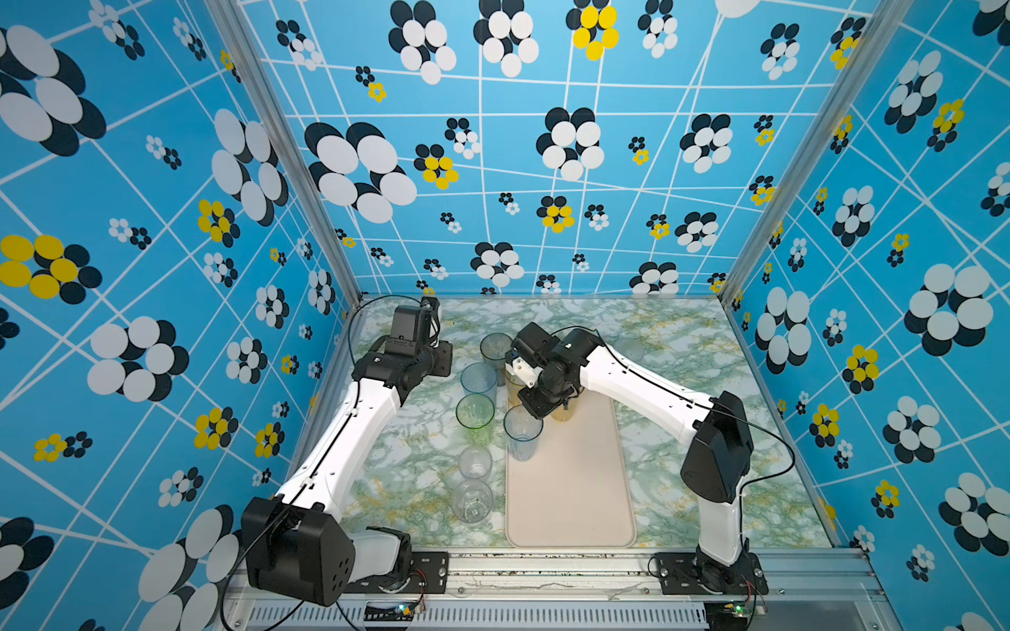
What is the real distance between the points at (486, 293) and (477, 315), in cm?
11.9
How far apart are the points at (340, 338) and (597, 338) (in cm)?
88.4
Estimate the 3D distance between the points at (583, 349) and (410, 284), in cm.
79.9
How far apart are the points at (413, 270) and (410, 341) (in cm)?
64.6
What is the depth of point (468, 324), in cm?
116.3
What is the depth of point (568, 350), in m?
0.60
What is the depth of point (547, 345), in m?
0.67
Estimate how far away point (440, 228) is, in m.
1.08
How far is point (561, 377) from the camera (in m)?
0.61
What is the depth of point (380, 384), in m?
0.53
